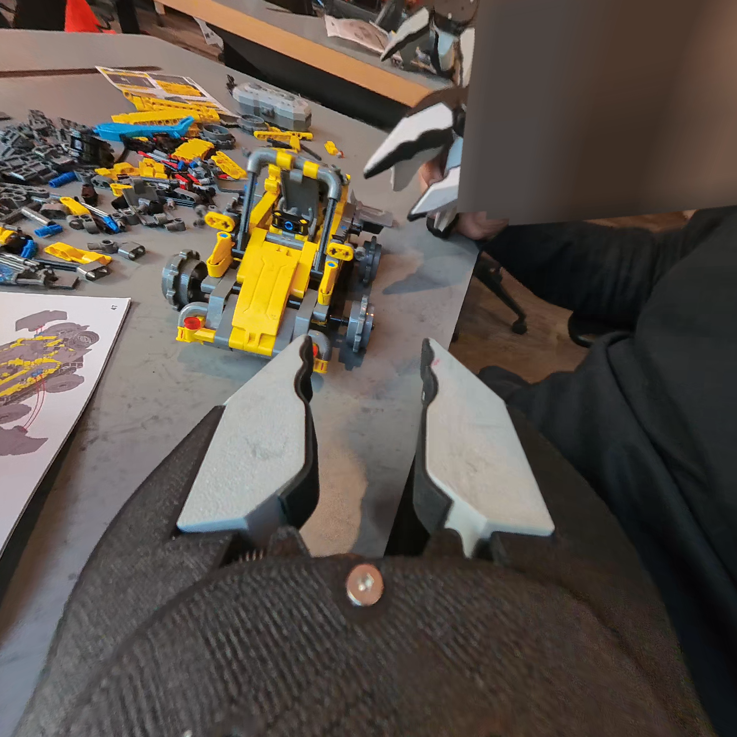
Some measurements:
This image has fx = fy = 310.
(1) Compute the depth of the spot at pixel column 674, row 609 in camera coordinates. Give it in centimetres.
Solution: 14.6
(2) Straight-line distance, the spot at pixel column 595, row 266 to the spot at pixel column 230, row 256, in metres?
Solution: 0.393
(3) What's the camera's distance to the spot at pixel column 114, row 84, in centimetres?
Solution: 41.3
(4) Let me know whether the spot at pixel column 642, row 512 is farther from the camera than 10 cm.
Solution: Yes.
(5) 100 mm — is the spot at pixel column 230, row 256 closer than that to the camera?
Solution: No.
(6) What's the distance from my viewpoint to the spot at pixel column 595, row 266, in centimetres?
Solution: 36.1
